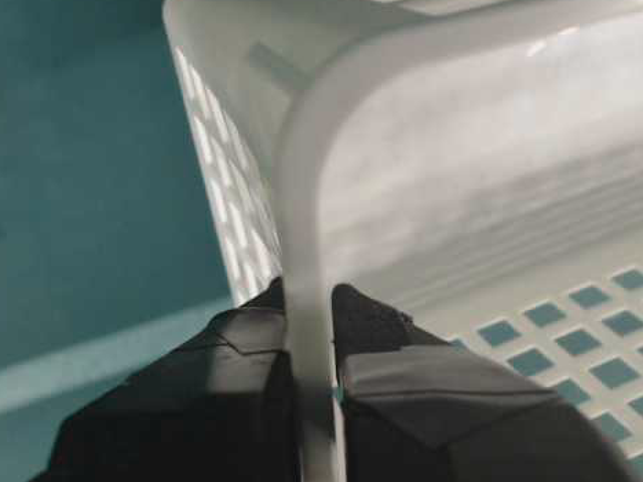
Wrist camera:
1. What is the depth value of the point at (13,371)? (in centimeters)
About 24.1 centimeters.
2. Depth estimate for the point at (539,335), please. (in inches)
About 9.7 inches.
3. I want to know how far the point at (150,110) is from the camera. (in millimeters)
Roughly 229 millimeters.
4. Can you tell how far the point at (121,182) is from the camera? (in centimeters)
About 23.3 centimeters.
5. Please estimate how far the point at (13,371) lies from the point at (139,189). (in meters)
My estimate is 0.061 meters.
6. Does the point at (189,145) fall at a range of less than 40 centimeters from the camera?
yes
